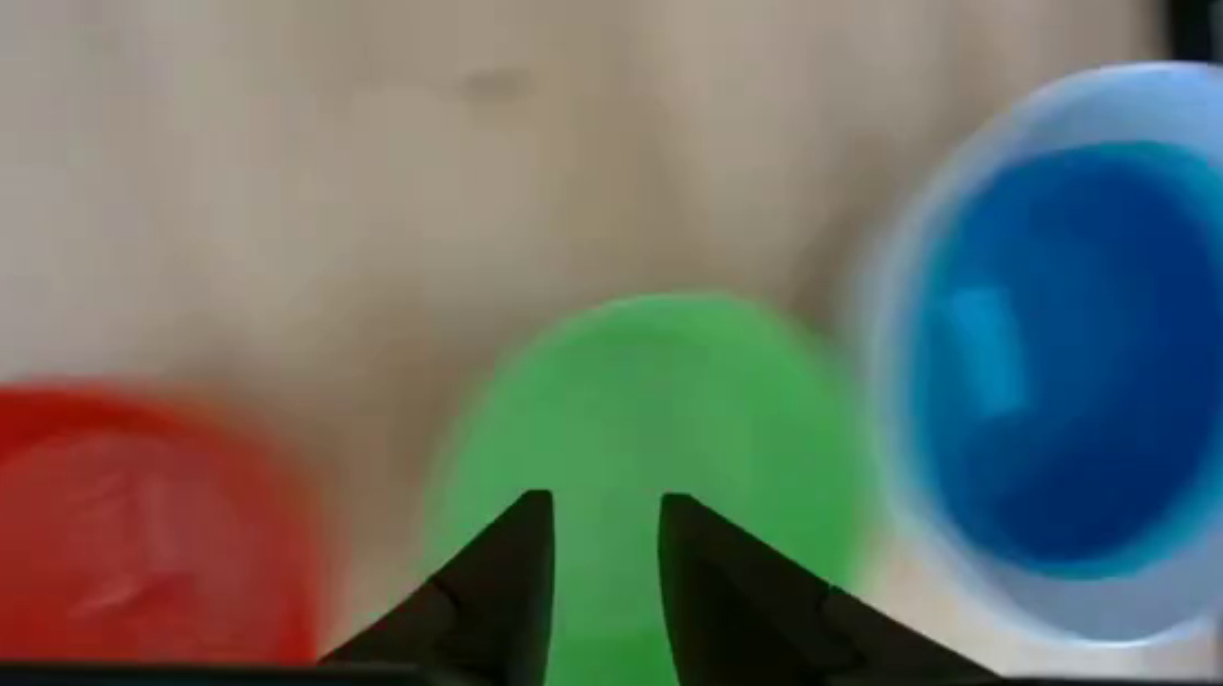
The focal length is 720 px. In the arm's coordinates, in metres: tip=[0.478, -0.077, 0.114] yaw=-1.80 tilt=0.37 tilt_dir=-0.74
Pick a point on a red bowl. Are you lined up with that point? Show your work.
Red bowl: pixel (65, 535)
Going straight down, the gripper lands at: (502, 450)
Gap right in the image ≈ -0.122 m
Gap up in the image ≈ -0.021 m
Image right, in the arm's axes = (cos(yaw), sin(yaw)) = (cos(-1.80), sin(-1.80)) = (-0.227, -0.974)
Image up, in the arm's axes = (-sin(yaw), cos(yaw)) = (0.974, -0.227)
Move = gap right × image right + gap up × image up = -0.122 × (-0.227, -0.974) + (-0.021) × (0.974, -0.227) = (0.007, 0.124) m
Goal = tip + move = (0.478, -0.077) + (0.007, 0.124) = (0.485, 0.047) m
Length of the move = √(0.007² + 0.124²) = 0.124 m
Lined up (within 0.02 m)? 0.124 ≥ 0.02, so no
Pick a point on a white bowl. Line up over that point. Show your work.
White bowl: pixel (1065, 348)
Going straight down, the gripper lands at: (502, 450)
Gap right in the image ≈ 0.200 m
Gap up in the image ≈ 0.031 m
Image right, in the arm's axes = (cos(yaw), sin(yaw)) = (cos(-1.80), sin(-1.80)) = (-0.227, -0.974)
Image up, in the arm's axes = (-sin(yaw), cos(yaw)) = (0.974, -0.227)
Move = gap right × image right + gap up × image up = 0.200 × (-0.227, -0.974) + 0.031 × (0.974, -0.227) = (-0.015, -0.202) m
Goal = tip + move = (0.478, -0.077) + (-0.015, -0.202) = (0.463, -0.279) m
Length of the move = √((-0.015)² + (-0.202)²) = 0.203 m
Already lined up (within 0.02 m)? 0.203 ≥ 0.02, so no
